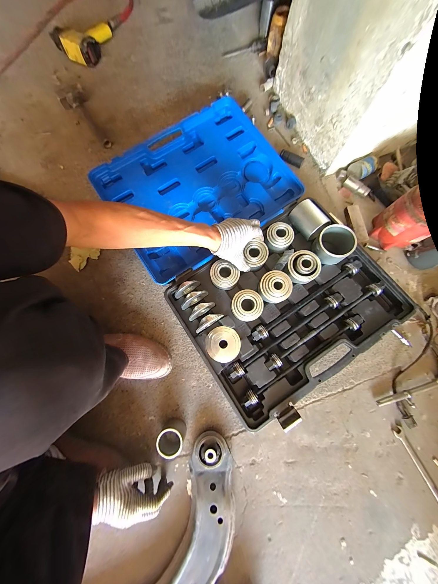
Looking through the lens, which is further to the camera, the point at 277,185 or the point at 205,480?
the point at 277,185

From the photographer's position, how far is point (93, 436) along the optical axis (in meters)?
0.473

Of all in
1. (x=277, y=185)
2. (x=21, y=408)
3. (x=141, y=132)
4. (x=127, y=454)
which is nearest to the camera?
(x=21, y=408)

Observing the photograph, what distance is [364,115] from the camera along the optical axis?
45.9 centimetres

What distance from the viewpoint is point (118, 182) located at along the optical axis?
0.580 m

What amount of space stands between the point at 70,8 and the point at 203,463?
1.695 metres

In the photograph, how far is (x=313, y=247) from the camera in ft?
1.705

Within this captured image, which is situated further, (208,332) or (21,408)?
(208,332)

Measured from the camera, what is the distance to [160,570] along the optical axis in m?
0.411

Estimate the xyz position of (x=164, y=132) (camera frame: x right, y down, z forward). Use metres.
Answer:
(-0.161, -0.473, 0.577)

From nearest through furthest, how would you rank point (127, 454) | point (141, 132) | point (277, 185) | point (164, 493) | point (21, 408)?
1. point (21, 408)
2. point (164, 493)
3. point (127, 454)
4. point (277, 185)
5. point (141, 132)

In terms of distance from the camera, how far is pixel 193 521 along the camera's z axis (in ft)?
1.361

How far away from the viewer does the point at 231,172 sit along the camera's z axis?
597mm

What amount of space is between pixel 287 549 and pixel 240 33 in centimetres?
162.2

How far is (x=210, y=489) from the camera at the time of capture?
0.426 metres

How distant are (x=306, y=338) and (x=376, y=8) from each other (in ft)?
2.178

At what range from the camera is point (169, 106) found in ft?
2.282

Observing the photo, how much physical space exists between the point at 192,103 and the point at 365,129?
58.3cm

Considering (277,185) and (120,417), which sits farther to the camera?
(277,185)

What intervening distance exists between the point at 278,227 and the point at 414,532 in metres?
0.754

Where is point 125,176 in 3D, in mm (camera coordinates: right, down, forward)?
(-277, -345, 580)

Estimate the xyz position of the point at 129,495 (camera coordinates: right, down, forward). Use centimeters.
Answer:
(-17.6, 39.9, 38.2)

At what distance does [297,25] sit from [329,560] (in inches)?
51.84
